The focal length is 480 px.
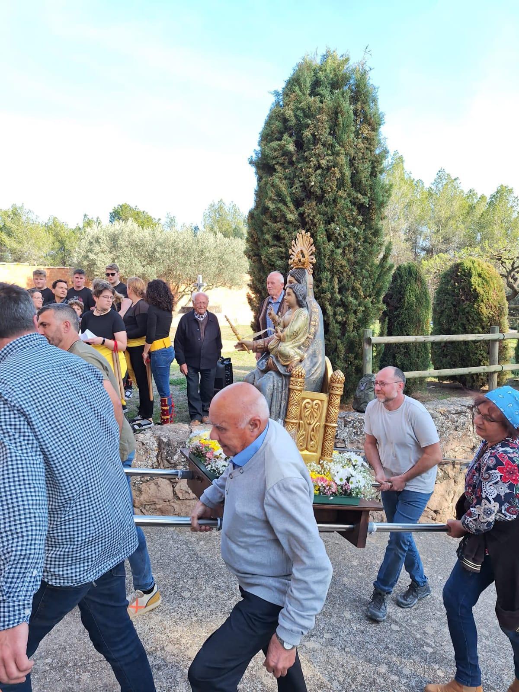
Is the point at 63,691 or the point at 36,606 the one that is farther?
the point at 63,691

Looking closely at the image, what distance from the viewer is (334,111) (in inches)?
260

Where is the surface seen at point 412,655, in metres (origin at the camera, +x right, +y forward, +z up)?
(1.01, 3.18, -2.04)

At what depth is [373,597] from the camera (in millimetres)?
3660

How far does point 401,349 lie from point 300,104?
4.05 meters

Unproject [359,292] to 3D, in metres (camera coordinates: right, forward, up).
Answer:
(1.41, 6.82, 0.76)

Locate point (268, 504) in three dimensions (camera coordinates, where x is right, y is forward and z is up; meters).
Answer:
(0.03, 1.81, -0.59)

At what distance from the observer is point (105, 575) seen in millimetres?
2014

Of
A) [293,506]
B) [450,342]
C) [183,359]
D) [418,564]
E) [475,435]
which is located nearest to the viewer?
[293,506]

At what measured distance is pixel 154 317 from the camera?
595 cm

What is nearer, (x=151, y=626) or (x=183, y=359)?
(x=151, y=626)

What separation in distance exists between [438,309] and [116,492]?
874 cm

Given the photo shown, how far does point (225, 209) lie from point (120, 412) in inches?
2277

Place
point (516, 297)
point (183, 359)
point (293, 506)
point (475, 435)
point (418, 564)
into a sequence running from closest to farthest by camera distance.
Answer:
point (293, 506) → point (418, 564) → point (183, 359) → point (475, 435) → point (516, 297)

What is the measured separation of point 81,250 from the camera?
30.0 meters

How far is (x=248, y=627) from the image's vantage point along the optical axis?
1.89m

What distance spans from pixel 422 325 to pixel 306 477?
6.57 m

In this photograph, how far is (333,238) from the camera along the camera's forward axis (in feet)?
22.0

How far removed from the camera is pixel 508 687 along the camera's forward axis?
2.89 meters

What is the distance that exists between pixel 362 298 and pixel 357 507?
4270 mm

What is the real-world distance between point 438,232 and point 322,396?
38280 mm

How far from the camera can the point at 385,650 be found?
323 centimetres

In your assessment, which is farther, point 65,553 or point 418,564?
point 418,564
